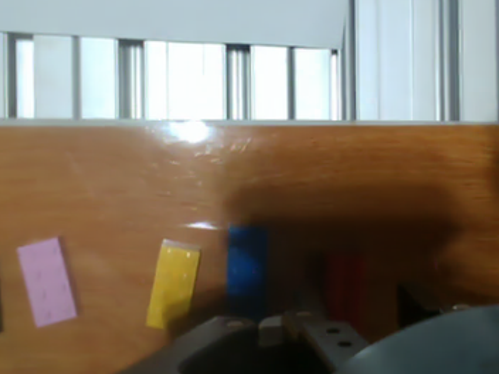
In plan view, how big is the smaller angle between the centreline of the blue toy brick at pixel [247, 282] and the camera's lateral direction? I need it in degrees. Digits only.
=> 90
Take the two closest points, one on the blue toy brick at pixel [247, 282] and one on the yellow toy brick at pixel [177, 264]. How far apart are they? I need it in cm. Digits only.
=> 1
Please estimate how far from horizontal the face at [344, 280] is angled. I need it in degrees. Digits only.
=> 4
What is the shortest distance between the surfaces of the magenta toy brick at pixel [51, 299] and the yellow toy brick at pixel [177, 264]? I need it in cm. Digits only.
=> 3
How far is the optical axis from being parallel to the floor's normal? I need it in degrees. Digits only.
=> 4
